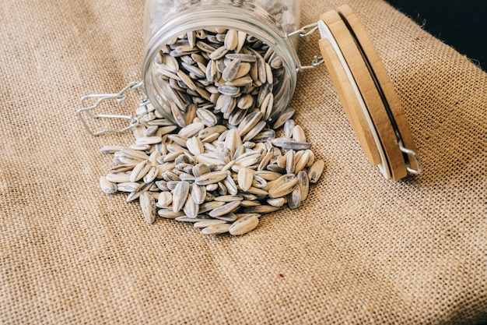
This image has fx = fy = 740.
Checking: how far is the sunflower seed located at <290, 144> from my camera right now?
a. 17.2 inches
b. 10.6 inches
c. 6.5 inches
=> a.
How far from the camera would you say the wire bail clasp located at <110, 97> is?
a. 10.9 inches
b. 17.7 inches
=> b.
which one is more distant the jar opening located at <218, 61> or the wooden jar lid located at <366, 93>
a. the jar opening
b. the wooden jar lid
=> a.
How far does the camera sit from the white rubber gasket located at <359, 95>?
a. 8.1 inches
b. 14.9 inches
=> b.
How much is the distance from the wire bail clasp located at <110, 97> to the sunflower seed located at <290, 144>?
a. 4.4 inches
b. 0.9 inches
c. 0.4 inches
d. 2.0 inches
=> a.
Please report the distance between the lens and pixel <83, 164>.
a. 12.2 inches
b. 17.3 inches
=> b.
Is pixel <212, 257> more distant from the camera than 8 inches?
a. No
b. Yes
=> b.
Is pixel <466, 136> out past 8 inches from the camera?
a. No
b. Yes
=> b.
